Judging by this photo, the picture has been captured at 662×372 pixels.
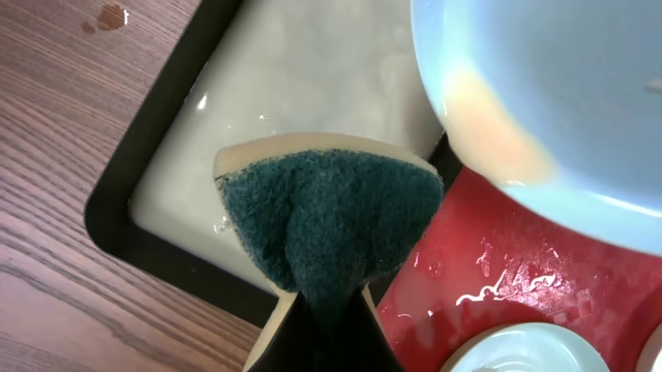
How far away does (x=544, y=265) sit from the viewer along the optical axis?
0.917 feet

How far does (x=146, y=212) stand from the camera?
23.0cm

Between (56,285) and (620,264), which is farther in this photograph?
(620,264)

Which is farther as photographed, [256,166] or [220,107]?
[220,107]

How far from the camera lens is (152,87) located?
0.18 m

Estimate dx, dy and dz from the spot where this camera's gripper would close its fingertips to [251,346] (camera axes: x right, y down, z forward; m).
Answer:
(-0.060, 0.088, 0.160)

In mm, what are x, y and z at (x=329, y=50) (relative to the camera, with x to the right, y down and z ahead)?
(-2, -96, 235)

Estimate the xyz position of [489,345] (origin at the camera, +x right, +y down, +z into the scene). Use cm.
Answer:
(13.0, 13.1, 27.4)

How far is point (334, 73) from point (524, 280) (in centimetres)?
22.9

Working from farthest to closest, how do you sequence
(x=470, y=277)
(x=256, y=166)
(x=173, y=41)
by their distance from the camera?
1. (x=470, y=277)
2. (x=173, y=41)
3. (x=256, y=166)

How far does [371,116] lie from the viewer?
24.4 centimetres

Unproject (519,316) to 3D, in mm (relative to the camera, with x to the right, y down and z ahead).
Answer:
(160, 110, 282)

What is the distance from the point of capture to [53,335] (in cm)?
23.5

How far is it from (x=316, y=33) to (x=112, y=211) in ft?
0.58

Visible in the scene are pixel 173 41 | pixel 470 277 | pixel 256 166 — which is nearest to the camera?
pixel 256 166

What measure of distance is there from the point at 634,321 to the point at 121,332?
42.9 cm

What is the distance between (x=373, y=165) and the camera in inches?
3.08

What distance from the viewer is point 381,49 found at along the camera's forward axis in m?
0.24

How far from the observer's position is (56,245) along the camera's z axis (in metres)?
0.23

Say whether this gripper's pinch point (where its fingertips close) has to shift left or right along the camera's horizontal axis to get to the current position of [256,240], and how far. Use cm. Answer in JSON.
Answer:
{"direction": "left", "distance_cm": 1.7}

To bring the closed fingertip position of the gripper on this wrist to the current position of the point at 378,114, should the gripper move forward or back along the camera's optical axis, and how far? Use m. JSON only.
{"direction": "forward", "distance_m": 0.149}

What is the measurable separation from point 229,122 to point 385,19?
13.2 centimetres

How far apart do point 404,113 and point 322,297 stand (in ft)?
0.64

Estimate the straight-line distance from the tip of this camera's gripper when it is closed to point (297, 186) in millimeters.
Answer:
40

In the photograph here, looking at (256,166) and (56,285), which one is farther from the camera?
(56,285)

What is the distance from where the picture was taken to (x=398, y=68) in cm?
24.3

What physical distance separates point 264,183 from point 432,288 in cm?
23.2
